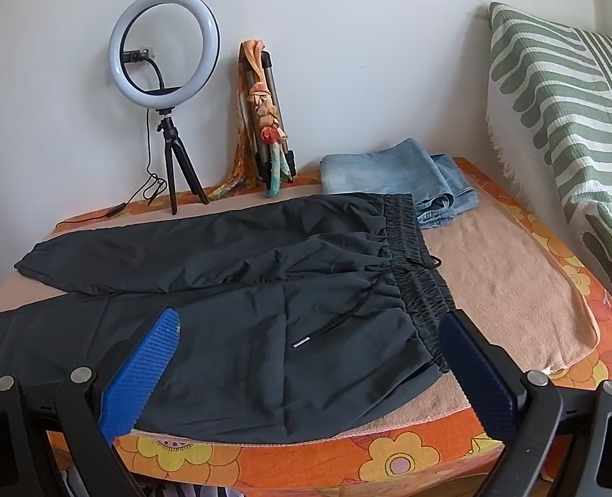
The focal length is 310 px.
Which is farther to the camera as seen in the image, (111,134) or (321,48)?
(111,134)

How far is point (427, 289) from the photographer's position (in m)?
0.357

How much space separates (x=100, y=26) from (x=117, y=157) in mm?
353

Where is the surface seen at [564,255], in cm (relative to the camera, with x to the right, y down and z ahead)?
(42.5, 2.2, 38.7)

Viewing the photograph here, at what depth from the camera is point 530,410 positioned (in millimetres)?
52

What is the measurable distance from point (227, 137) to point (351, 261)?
0.467 meters

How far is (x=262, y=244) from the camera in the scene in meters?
0.502

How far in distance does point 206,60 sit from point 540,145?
27.50 inches

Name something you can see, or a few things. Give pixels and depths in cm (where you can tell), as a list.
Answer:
- peach towel (508,276): 38.0 cm
- green-striped cushion (584,129)

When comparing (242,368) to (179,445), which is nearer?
(179,445)

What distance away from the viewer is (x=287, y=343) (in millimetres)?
348

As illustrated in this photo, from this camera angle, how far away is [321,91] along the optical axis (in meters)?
0.643

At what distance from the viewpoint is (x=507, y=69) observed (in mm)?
506

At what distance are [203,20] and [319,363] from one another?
1.942 ft

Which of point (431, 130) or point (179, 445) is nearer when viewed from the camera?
point (179, 445)

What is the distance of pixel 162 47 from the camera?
21.41 inches

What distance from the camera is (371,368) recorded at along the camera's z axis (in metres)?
0.303

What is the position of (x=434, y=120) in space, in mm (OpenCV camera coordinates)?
(324, -315, 692)
